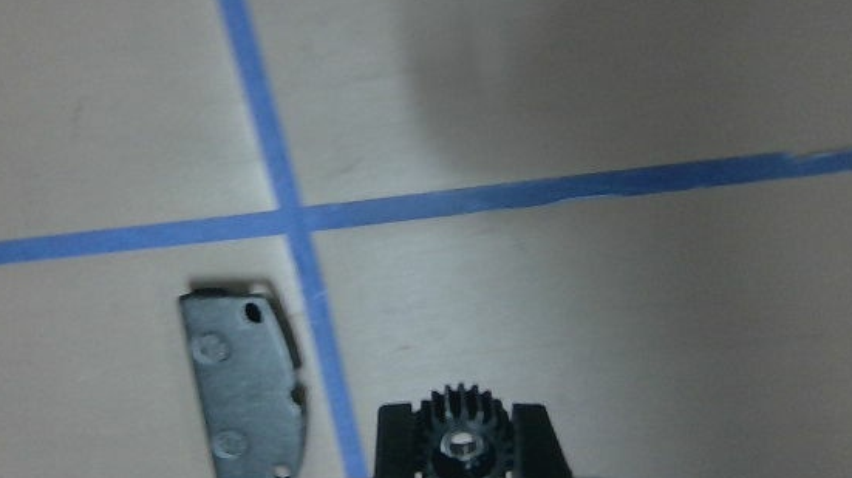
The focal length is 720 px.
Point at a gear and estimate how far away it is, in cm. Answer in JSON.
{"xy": [466, 444], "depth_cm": 14.5}
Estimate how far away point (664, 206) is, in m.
0.25
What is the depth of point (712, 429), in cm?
28.2
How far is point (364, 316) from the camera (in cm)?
28.0
